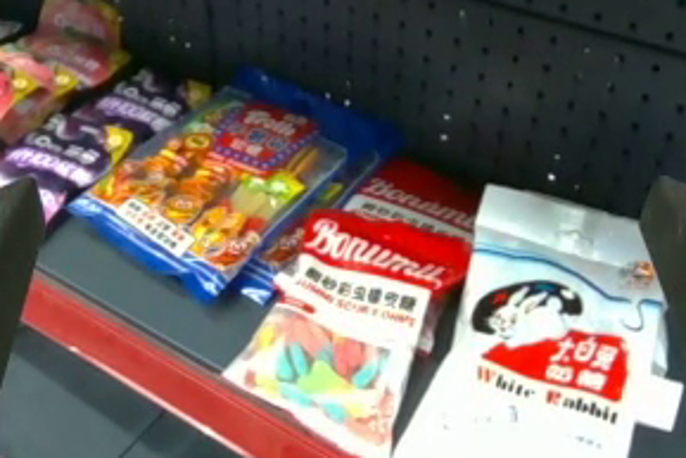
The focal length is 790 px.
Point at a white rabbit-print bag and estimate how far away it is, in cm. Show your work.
Pixel: (521, 433)
Opposite edges: (456, 329), (646, 382)
Apparent size = sqrt((646 - 456)^2 + (382 - 329)^2) = 197 px
Actual size: about 11.7 cm
Distance = focal length * actual size / apparent size = 790 * 11.7 / 197 = 46.9 cm
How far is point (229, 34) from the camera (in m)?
0.768
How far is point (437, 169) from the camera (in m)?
0.722
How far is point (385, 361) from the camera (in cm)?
51.4
